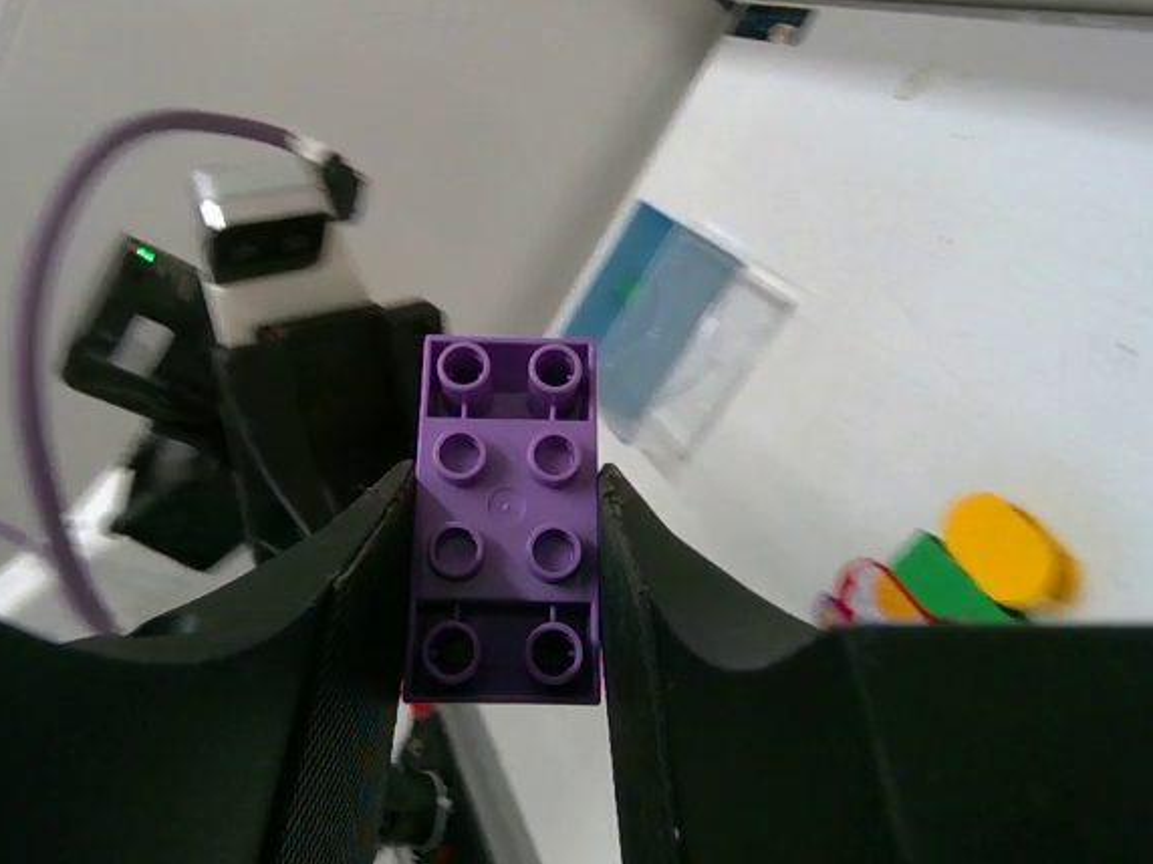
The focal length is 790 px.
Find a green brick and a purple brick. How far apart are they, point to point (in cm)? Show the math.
Green brick: pixel (926, 568), depth ≈ 42.0 cm
Purple brick: pixel (504, 625), depth ≈ 13.0 cm
Offset in the image plane ≈ 21.9 cm
Depth offset = 42.0 − 13.0 = 29.0 cm
Distance = √(offset in the image plane² + depth offset²) = √(21.9² + 29.0²) = 36.3 cm
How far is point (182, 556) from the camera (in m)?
0.398
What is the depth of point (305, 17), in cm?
69.1
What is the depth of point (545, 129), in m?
0.820
